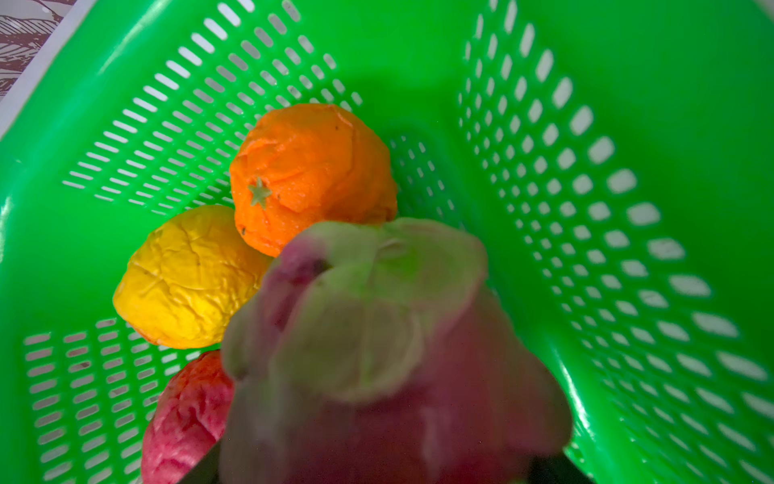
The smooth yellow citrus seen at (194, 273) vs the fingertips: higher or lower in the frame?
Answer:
The smooth yellow citrus seen at (194, 273) is higher in the frame.
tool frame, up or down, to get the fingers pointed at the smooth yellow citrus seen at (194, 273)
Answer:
Move the gripper up.
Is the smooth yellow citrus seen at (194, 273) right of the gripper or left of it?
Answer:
Pretty sure it's left.
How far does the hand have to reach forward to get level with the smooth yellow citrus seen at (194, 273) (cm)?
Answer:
Looks like 3.9 cm.
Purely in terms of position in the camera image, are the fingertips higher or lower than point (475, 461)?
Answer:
The fingertips are higher in the camera image.
